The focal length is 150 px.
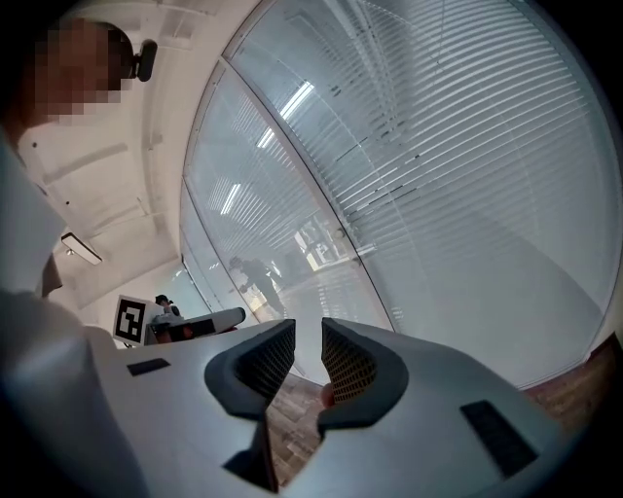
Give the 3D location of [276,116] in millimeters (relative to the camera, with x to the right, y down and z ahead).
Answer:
(-115, -470, 414)

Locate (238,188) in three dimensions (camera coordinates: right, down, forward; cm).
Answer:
(-35.2, -30.0, 66.7)

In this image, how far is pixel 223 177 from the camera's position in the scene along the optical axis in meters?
0.713

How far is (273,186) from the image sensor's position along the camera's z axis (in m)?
0.547

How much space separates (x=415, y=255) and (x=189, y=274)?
459.2cm

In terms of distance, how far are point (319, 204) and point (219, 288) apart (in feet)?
5.448

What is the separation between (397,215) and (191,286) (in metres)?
4.545

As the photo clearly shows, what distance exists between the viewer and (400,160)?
0.990 ft

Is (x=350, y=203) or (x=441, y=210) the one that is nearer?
(x=441, y=210)

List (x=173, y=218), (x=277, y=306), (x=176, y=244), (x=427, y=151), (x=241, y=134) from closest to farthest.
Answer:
1. (x=427, y=151)
2. (x=241, y=134)
3. (x=277, y=306)
4. (x=173, y=218)
5. (x=176, y=244)

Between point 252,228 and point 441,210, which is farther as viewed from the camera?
point 252,228

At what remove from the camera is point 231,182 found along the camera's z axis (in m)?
0.687

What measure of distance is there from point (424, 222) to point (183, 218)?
7.500 ft

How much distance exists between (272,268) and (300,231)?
307 mm

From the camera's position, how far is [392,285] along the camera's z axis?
1.420 ft

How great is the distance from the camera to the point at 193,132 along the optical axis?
76.2cm

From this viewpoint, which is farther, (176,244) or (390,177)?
(176,244)

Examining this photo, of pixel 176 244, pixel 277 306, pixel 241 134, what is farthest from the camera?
pixel 176 244

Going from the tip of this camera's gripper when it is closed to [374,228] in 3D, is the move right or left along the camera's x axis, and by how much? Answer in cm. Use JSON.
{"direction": "right", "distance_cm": 19.6}

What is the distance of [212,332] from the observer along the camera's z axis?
6.27 inches

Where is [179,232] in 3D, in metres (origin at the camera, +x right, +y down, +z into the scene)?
(-2.208, -0.257, 2.024)

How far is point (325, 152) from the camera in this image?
395mm

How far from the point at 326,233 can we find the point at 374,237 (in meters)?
0.156

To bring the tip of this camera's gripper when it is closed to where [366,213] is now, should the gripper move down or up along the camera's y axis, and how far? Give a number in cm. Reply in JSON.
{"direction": "up", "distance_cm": 15.3}

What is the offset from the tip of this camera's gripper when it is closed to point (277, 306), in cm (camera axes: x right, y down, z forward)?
(-19.0, 31.7, 77.1)

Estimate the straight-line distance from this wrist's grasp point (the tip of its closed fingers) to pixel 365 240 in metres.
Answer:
0.381

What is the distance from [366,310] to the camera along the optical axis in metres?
0.514
